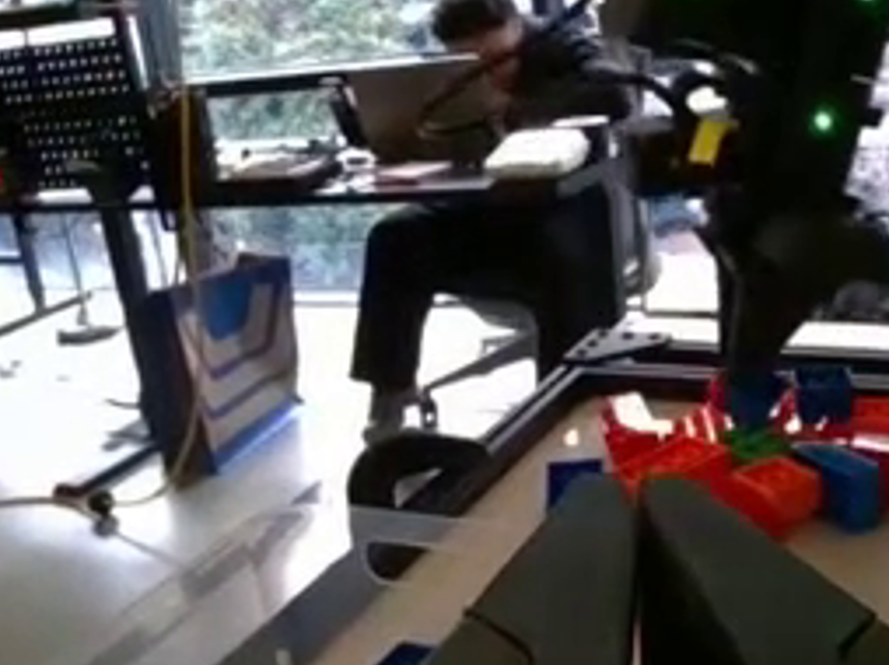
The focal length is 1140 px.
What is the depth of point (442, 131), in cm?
224.7
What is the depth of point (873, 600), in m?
0.502
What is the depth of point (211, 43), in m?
3.714
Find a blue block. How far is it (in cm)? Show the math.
Position in the image: (848, 470)
Endpoints: (828, 445), (870, 530)
Apparent size = sqrt((870 - 828)^2 + (530 - 445)^2) = 95 px
Physical size ≈ 4.7 cm
Distance from the camera = focal length * physical size / apparent size = 1140 * 4.7 / 95 = 56.4 cm
